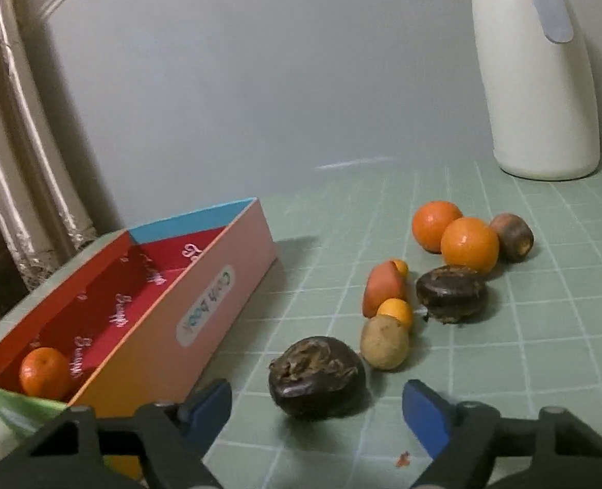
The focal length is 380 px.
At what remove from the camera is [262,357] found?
220 millimetres

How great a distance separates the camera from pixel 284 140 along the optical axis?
0.550 m

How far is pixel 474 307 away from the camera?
0.181 meters

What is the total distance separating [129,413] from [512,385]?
181mm

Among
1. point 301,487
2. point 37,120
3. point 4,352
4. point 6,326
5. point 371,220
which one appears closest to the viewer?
point 301,487

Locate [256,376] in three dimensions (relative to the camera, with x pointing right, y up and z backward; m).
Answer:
(-0.026, -0.074, -0.206)

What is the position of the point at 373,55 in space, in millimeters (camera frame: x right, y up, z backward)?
(90, 248, -451)

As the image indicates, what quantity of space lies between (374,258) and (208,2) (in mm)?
469

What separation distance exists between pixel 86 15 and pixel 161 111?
0.285 m

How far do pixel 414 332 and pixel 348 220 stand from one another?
0.188 m

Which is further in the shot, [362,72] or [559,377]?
[362,72]

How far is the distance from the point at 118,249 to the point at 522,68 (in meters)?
0.432

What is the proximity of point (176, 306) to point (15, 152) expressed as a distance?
0.710 m

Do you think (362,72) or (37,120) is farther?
(37,120)

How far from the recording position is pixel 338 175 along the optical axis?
0.544 meters

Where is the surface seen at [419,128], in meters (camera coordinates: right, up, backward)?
(0.152, 0.155, -0.472)

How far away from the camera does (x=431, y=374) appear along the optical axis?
167 millimetres

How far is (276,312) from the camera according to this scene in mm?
261

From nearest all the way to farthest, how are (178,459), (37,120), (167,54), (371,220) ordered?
1. (178,459)
2. (371,220)
3. (167,54)
4. (37,120)

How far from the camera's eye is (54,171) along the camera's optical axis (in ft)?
2.156

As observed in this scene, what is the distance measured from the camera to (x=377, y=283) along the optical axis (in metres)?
0.208

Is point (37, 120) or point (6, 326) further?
point (37, 120)

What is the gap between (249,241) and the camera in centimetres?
29.8
